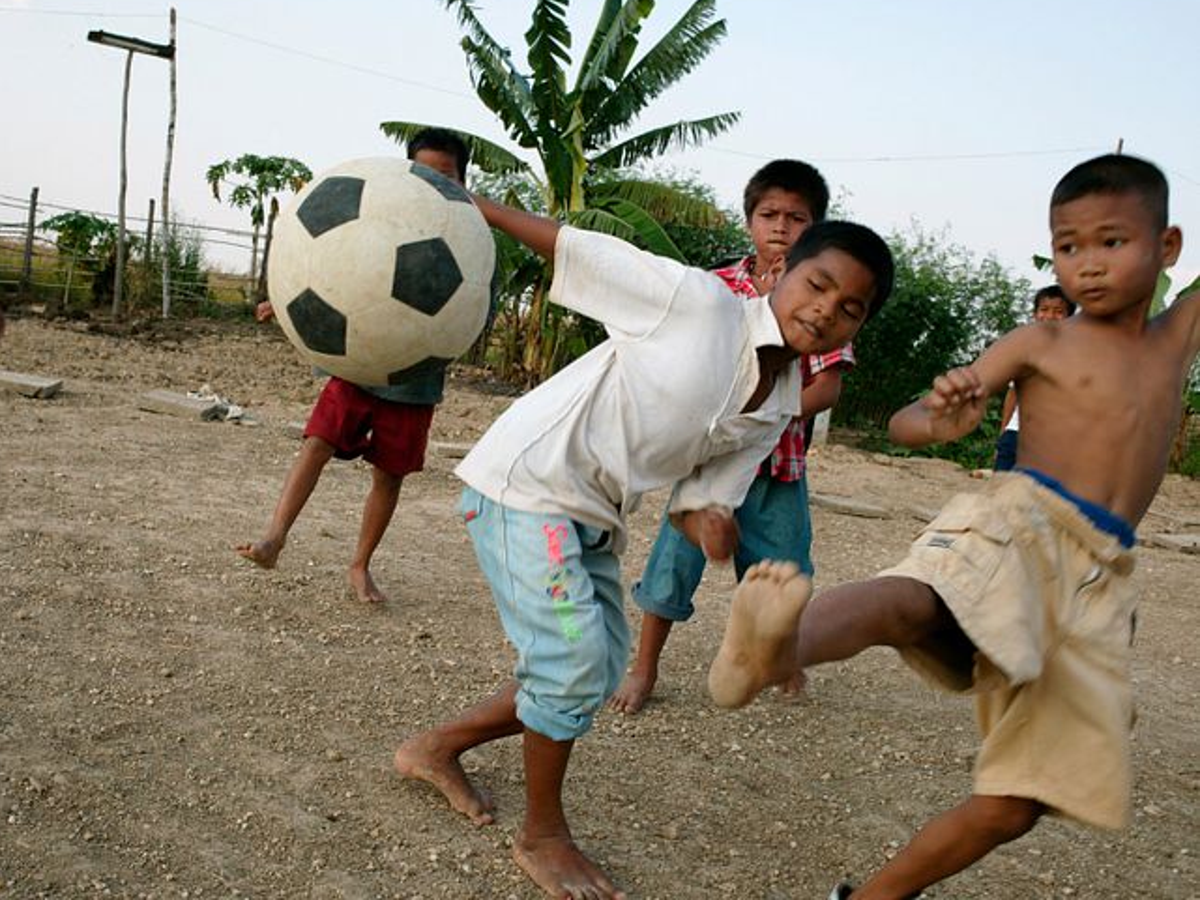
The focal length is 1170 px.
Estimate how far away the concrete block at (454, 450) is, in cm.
825.8
